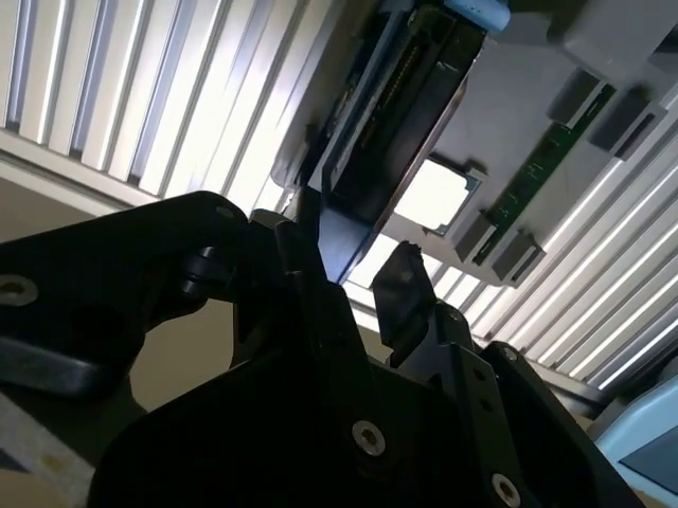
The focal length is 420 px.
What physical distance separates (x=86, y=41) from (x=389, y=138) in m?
0.228

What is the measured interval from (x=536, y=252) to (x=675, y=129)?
0.120m

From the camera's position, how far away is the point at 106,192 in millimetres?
303

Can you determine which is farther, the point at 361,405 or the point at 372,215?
the point at 372,215

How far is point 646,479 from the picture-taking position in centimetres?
42.4

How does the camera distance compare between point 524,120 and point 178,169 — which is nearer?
point 524,120

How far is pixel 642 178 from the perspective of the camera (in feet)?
0.973

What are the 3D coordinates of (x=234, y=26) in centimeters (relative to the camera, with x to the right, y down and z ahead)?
(-6.1, -13.4, 24.8)

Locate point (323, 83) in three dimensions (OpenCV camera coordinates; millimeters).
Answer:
(-8, -105, 261)

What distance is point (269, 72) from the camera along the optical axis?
261 mm

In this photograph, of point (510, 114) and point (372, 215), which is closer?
point (372, 215)

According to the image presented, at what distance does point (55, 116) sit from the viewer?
0.275m

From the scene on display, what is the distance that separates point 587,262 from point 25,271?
366 mm

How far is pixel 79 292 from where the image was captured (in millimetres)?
69

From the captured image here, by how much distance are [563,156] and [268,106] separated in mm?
187

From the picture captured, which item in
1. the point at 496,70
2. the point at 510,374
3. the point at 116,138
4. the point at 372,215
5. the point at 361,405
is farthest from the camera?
the point at 116,138

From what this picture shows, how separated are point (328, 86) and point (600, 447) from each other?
39.7cm

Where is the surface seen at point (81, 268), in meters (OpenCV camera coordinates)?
(-0.045, 0.003, 0.074)

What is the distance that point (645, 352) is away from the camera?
1.261 ft

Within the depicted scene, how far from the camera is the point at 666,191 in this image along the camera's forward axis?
301mm

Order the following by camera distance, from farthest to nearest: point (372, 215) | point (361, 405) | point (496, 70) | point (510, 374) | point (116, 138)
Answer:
point (116, 138) > point (496, 70) > point (372, 215) > point (510, 374) > point (361, 405)

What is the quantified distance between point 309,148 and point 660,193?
0.256 metres

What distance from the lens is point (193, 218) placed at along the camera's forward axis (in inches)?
3.97
